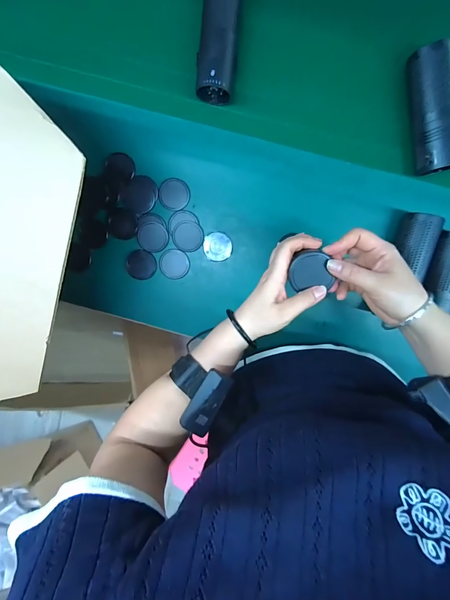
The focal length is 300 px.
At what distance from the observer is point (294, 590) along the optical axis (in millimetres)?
150

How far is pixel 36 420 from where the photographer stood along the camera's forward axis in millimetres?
1433

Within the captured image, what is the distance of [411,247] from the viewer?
1.425 feet

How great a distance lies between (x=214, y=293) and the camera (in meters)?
0.513

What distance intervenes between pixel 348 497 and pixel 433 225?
399 millimetres

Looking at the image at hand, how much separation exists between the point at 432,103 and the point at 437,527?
50.3 centimetres

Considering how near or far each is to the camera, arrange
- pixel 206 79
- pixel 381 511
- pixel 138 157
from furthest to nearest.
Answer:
1. pixel 138 157
2. pixel 206 79
3. pixel 381 511

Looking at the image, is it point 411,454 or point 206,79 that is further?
point 206,79

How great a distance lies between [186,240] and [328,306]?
270 mm

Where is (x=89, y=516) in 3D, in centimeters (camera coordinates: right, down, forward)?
(-9.3, 14.9, 20.4)

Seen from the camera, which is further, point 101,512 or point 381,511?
point 101,512

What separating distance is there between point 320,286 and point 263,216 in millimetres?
214

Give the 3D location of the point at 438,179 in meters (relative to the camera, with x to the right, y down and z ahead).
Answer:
(0.493, -0.279, 0.688)

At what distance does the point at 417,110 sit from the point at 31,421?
1812mm

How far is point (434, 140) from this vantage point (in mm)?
422

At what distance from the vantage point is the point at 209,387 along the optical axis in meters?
0.316

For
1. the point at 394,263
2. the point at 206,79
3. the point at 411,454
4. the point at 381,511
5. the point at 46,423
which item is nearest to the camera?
the point at 381,511

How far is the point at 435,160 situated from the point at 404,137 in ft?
0.283

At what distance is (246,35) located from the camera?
17.39 inches

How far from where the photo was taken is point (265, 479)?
187 mm

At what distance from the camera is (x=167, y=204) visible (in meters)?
0.499

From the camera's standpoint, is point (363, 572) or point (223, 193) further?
point (223, 193)

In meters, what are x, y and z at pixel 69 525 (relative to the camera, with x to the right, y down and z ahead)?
(-0.103, 0.150, 0.197)
